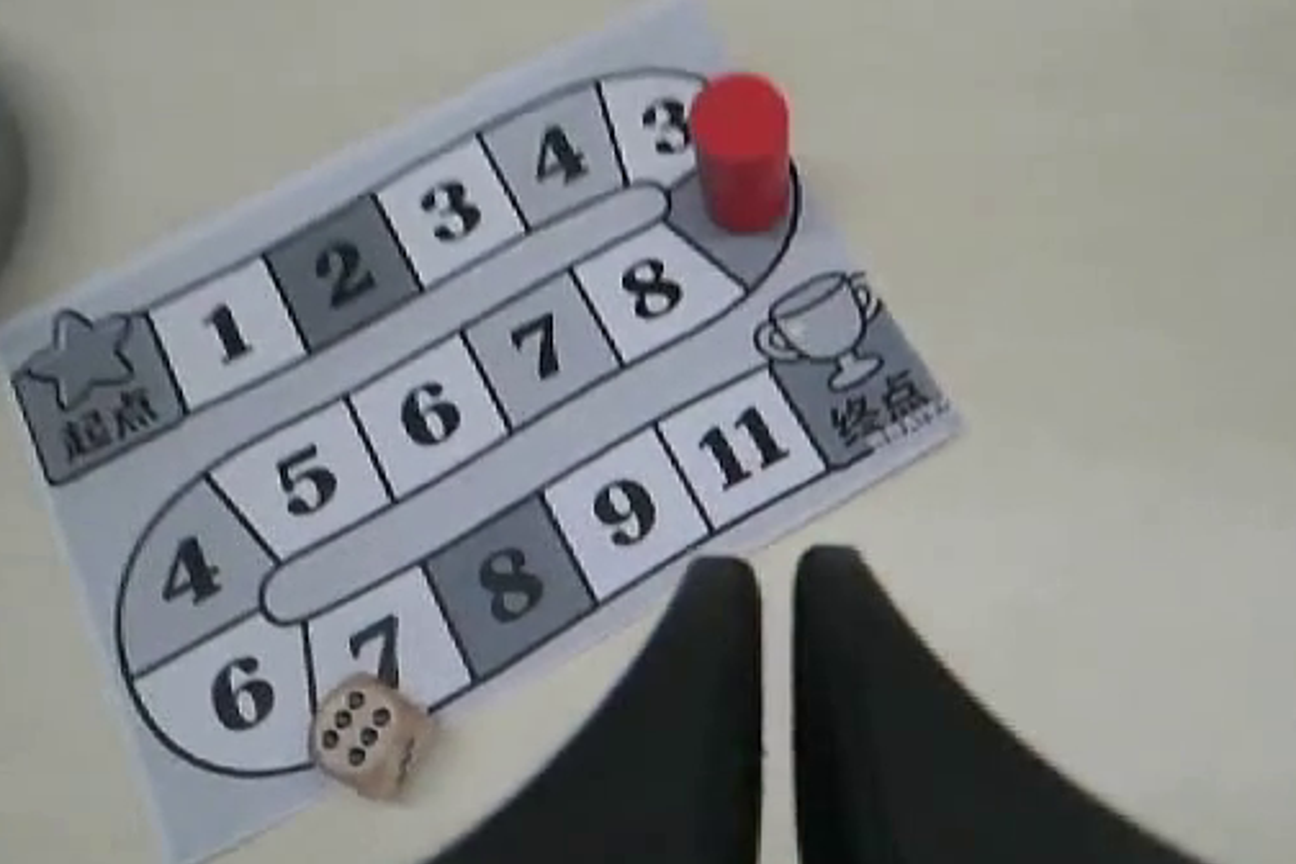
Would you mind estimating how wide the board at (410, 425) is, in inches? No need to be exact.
It measures about 12 in.
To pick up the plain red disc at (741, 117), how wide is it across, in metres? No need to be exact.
Around 0.03 m across.
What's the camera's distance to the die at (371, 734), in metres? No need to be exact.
Roughly 0.39 m.
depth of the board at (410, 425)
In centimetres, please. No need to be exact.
It's 45 cm away.
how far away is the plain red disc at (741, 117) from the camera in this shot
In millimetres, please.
Close to 427 mm.
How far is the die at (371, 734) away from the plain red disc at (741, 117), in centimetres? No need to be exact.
About 23 cm, straight-line.
